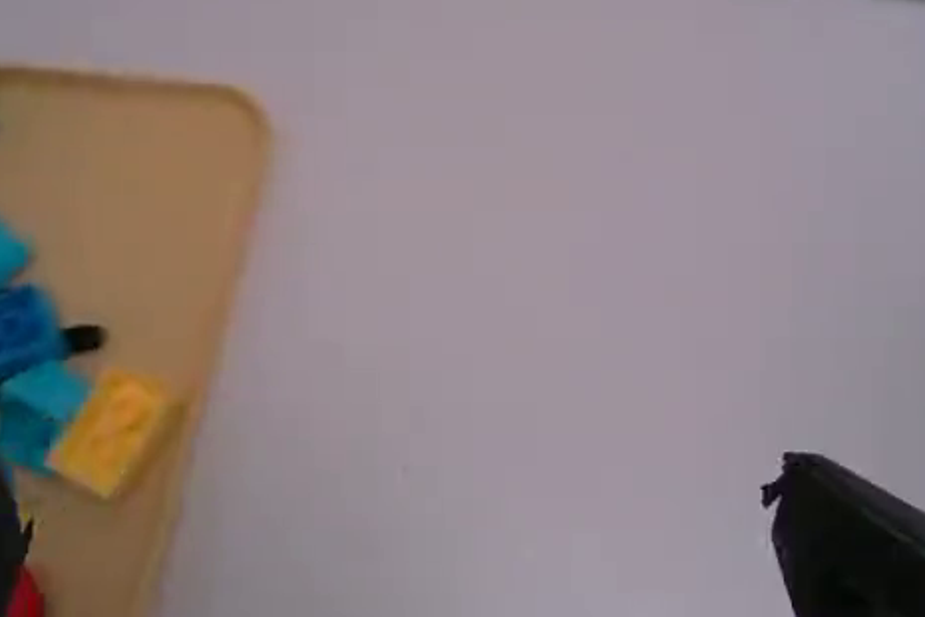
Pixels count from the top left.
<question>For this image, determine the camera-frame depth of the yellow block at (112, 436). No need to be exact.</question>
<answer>13 inches.</answer>
